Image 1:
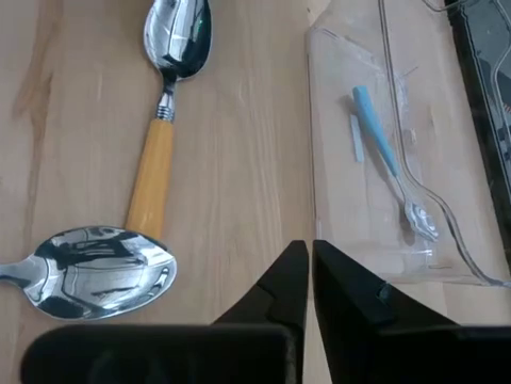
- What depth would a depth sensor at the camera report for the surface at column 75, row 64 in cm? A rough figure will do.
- I'd say 19 cm.
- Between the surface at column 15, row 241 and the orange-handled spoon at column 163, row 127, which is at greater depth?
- The orange-handled spoon at column 163, row 127 is further.
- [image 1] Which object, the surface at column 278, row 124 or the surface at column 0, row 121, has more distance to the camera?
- The surface at column 278, row 124, it's more distant.
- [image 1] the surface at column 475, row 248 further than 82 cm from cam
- No.
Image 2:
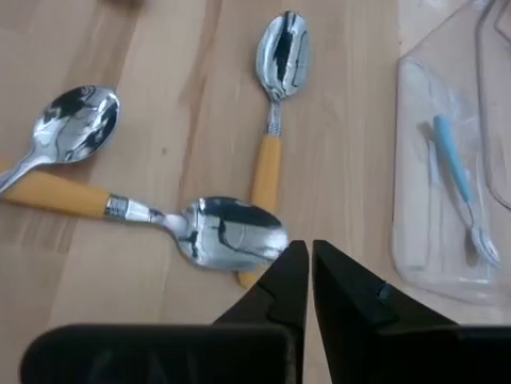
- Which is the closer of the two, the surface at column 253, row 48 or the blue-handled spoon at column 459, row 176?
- The surface at column 253, row 48 is closer.
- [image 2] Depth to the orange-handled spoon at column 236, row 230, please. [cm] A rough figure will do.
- The camera is 19 cm from the orange-handled spoon at column 236, row 230.
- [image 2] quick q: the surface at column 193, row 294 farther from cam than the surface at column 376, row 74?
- No.
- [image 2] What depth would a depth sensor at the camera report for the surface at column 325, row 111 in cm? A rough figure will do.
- Its depth is about 27 cm.
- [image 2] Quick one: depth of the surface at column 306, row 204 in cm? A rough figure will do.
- It's roughly 24 cm from the lens.
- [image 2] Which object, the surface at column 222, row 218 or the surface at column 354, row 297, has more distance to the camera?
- The surface at column 222, row 218.
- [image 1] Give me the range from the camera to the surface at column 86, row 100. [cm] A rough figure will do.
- Roughly 19 cm.
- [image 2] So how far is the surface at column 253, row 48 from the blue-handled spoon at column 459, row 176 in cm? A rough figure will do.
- I get 23 cm.
